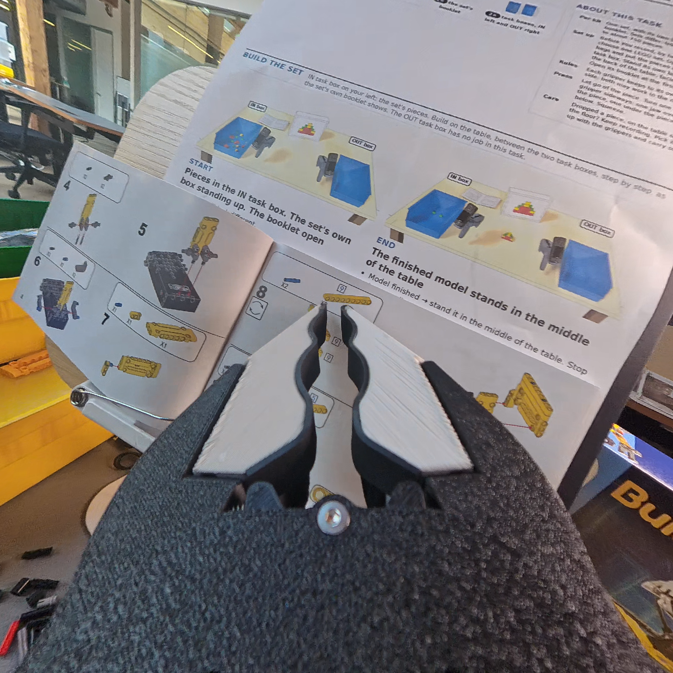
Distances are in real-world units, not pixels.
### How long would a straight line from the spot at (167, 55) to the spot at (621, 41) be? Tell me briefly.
649.0cm

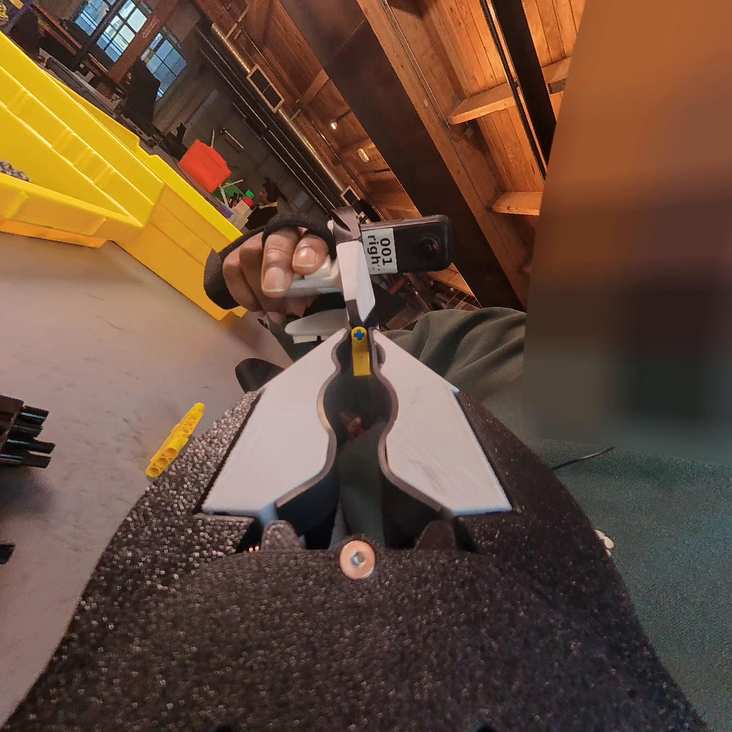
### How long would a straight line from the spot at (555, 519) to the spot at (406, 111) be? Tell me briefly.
453.3cm

